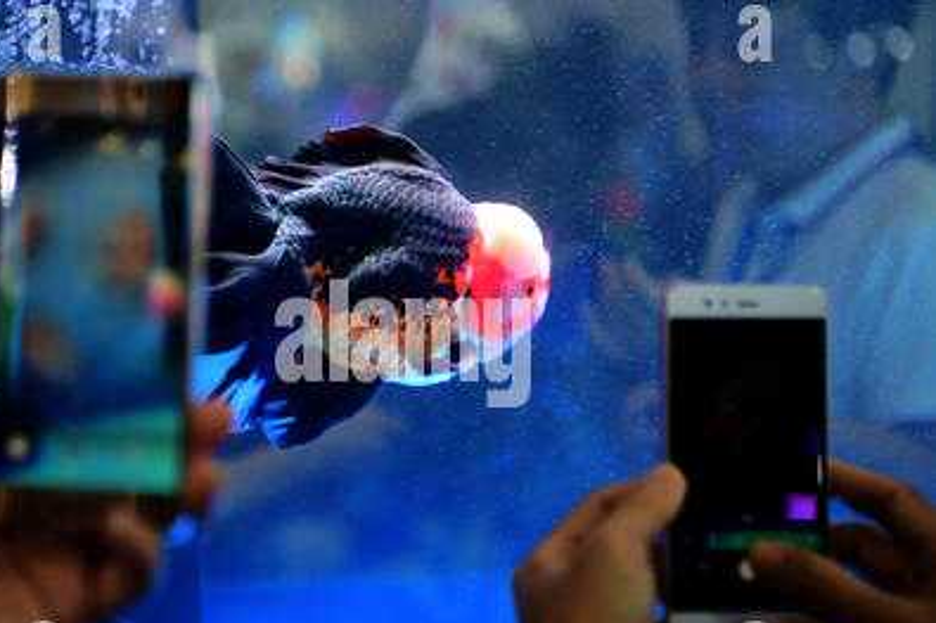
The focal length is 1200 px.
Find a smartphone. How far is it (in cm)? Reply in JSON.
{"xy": [84, 302], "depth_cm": 37.8}
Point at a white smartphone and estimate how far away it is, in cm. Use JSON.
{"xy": [745, 446], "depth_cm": 47.1}
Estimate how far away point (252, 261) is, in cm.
66.7
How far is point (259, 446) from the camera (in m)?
0.70
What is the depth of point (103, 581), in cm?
36.3
